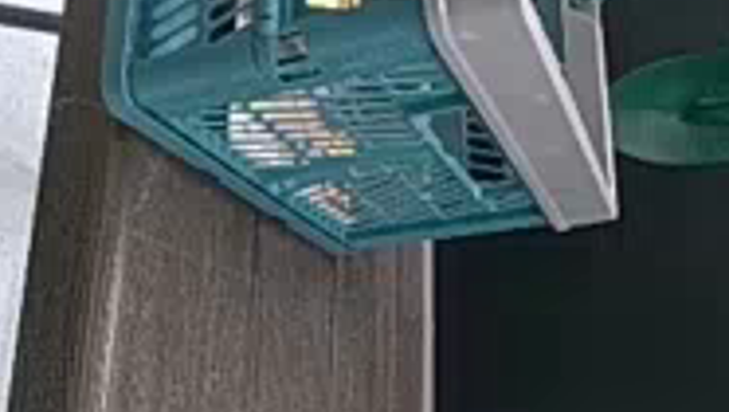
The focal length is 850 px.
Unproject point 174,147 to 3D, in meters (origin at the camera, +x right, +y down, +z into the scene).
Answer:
(-0.071, -0.021, 0.322)

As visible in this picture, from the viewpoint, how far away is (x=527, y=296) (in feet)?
1.795

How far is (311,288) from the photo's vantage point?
434 millimetres

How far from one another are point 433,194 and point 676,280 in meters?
0.190

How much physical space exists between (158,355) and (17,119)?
1.055 metres

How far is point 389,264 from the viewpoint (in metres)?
0.541

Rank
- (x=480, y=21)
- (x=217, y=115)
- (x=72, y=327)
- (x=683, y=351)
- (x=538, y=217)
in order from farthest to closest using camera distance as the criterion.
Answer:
(x=683, y=351) > (x=538, y=217) > (x=217, y=115) > (x=72, y=327) > (x=480, y=21)

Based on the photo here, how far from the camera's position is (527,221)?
415 millimetres

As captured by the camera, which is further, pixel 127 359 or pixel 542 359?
pixel 542 359

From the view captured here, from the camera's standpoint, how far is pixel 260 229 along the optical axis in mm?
396

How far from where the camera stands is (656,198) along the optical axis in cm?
53.1

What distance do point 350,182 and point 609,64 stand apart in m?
0.288

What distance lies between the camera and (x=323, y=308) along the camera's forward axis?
1.460 ft

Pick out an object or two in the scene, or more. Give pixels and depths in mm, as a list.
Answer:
- basket (523,5): 238 mm

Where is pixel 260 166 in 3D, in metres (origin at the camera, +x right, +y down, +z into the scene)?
(-0.043, -0.016, 0.358)

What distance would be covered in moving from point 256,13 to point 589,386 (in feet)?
1.095

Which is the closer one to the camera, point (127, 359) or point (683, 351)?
point (127, 359)

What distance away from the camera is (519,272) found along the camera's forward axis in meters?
0.554
